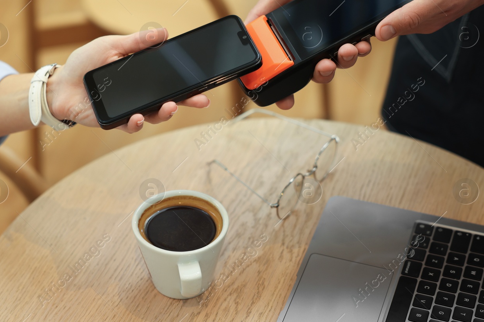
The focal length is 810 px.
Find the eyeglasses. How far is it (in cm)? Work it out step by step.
Location: (300, 177)
Endpoints: (253, 192), (339, 141)
Size in pixels = sqrt((339 - 253)^2 + (192 - 141)^2) = 100 px
Actual size ≈ 10.0 cm
Depth = focal length * actual size / size in pixels = 810 * 10.0 / 100 = 81.0 cm
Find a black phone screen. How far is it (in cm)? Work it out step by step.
Location: (171, 68)
Endpoints: (93, 98), (249, 38)
Size in pixels = sqrt((249 - 93)^2 + (98 - 38)^2) = 167 px
Actual size ≈ 15.7 cm
Depth = focal length * actual size / size in pixels = 810 * 15.7 / 167 = 76.1 cm
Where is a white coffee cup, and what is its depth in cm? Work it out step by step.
Location: (180, 264)
Endpoints: (174, 190), (184, 297)
Size in pixels = sqrt((184 - 174)^2 + (297 - 190)^2) = 107 px
Actual size ≈ 9.0 cm
Depth = focal length * actual size / size in pixels = 810 * 9.0 / 107 = 68.1 cm
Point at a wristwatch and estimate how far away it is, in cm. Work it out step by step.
Location: (42, 101)
Endpoints: (37, 70), (53, 128)
Size in pixels = sqrt((53 - 37)^2 + (128 - 70)^2) = 60 px
Actual size ≈ 5.9 cm
Depth = focal length * actual size / size in pixels = 810 * 5.9 / 60 = 79.7 cm
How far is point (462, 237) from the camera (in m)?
0.737
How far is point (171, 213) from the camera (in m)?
0.705
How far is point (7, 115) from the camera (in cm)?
79.9
